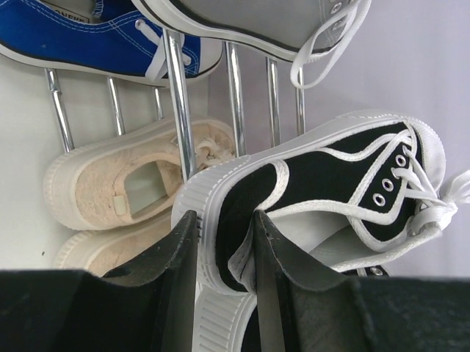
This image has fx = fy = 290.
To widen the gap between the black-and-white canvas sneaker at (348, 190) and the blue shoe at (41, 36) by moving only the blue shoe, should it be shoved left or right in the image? left
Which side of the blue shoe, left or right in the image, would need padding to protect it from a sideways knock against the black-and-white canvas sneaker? right
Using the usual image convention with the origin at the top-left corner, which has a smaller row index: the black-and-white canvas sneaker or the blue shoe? the blue shoe
